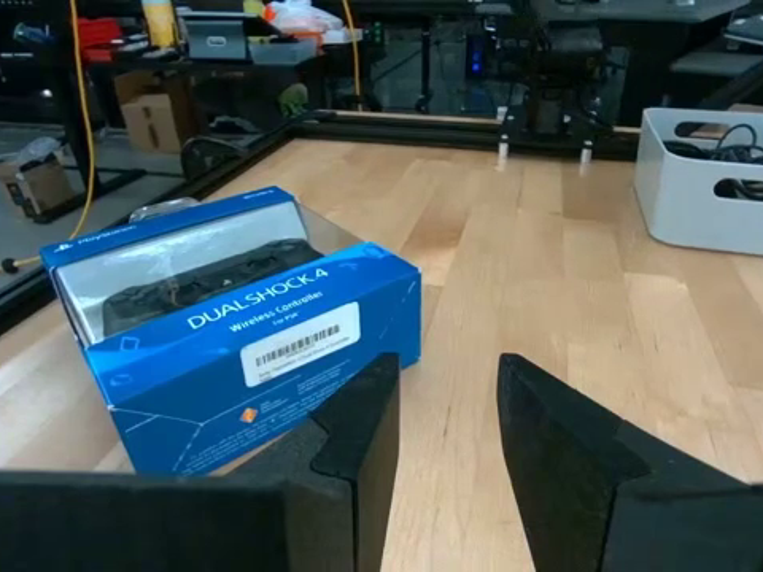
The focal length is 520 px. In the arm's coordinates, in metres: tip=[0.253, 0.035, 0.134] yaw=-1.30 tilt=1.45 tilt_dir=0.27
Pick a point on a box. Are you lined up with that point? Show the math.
Box: at (259, 318)
Going straight down, the gripper lands: below the picture
Offset right in the picture ≈ -0.080 m
Offset up in the picture ≈ 0.135 m
Picture right, in the arm's axes = (cos(yaw), sin(yaw)) = (cos(-1.30), sin(-1.30)) = (0.267, -0.964)
Picture up, in the arm's axes = (-sin(yaw), cos(yaw)) = (0.964, 0.267)
Move = offset right × picture right + offset up × picture up = -0.080 × (0.267, -0.964) + 0.135 × (0.964, 0.267) = (0.109, 0.113) m
Goal = tip + move = (0.253, 0.035) + (0.109, 0.113) = (0.362, 0.148) m
Distance to move = √(0.109² + 0.113²) = 0.157 m
Lined up (within 0.02 m)? 0.157 ≥ 0.02, so no
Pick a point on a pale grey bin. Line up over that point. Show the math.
Pale grey bin: at (698, 220)
Going straight down, the gripper lands: below the picture
Offset right in the picture ≈ 0.249 m
Offset up in the picture ≈ 0.338 m
Picture right, in the arm's axes = (cos(yaw), sin(yaw)) = (cos(-1.30), sin(-1.30)) = (0.267, -0.964)
Picture up, in the arm's axes = (-sin(yaw), cos(yaw)) = (0.964, 0.267)
Move = offset right × picture right + offset up × picture up = 0.249 × (0.267, -0.964) + 0.338 × (0.964, 0.267) = (0.392, -0.150) m
Goal = tip + move = (0.253, 0.035) + (0.392, -0.150) = (0.645, -0.115) m
Distance to move = √(0.392² + (-0.150)²) = 0.420 m
Lined up before the move (within 0.02 m)? 0.420 ≥ 0.02, so no
